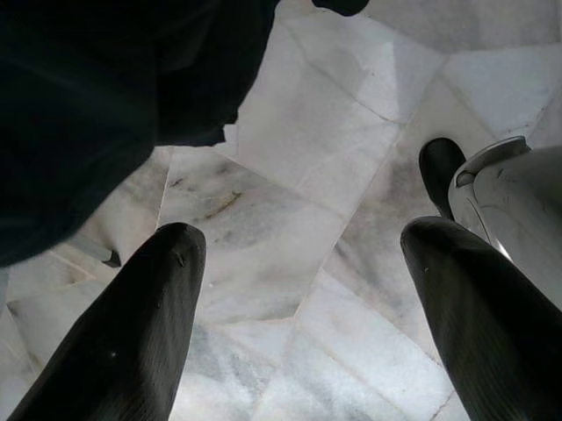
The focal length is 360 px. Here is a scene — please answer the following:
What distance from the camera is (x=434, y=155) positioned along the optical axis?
572mm

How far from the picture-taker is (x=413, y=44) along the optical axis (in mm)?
568

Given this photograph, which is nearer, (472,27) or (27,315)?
(472,27)

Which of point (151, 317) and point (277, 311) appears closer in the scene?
point (151, 317)

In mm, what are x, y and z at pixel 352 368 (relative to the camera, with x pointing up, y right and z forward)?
(-297, 123, 667)

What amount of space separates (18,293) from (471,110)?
977 millimetres

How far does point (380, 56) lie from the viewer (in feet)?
1.900

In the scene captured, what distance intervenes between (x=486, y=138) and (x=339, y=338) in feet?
1.394

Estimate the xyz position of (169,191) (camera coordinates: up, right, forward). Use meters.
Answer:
(0.034, -0.221, 0.681)

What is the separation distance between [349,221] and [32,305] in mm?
718

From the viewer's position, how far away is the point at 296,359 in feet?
2.246

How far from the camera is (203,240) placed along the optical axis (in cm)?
10.3

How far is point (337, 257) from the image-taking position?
0.642m

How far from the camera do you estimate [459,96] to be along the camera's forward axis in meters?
0.568

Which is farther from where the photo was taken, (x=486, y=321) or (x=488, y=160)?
(x=488, y=160)

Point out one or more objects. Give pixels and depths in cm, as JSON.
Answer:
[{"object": "marble floor", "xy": [290, 218], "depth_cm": 64.8}]

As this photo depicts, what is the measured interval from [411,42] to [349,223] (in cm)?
30.8

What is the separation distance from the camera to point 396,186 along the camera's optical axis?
0.606 meters
